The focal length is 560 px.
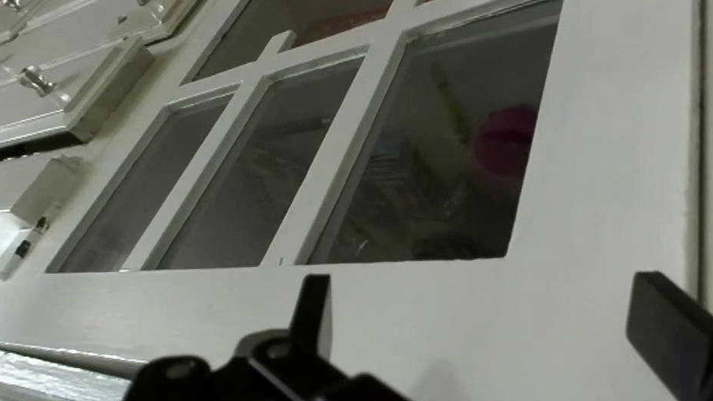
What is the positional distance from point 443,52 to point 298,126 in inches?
4.73

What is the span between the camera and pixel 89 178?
516 millimetres

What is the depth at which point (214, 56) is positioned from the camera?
1.966 feet

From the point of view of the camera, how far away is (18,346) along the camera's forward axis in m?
0.374

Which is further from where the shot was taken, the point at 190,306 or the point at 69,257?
the point at 69,257

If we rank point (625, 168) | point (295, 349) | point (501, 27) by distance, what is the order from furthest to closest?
point (501, 27) > point (625, 168) > point (295, 349)

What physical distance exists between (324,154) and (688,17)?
193 mm

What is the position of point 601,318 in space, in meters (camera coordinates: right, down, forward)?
(0.078, 0.038, 0.175)

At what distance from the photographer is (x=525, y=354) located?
0.180 meters

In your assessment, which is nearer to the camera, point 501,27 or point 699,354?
point 699,354

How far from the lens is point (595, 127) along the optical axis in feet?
0.744

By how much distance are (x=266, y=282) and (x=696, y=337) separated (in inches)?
7.71

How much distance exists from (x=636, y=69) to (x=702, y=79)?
3.5 centimetres

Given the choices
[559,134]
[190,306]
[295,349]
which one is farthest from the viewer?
[190,306]

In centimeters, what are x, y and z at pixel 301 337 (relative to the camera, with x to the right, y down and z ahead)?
(-1.2, 3.1, 12.4)

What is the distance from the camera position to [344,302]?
0.238 metres

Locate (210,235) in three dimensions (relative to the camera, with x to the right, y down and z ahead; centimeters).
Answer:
(-9.7, 2.3, 37.4)

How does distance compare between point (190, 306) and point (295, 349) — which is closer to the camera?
point (295, 349)

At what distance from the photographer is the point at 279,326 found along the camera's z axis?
0.829 ft

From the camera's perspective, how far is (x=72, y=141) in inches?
22.99

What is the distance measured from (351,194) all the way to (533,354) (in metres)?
0.161

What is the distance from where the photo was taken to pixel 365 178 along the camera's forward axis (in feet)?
1.089
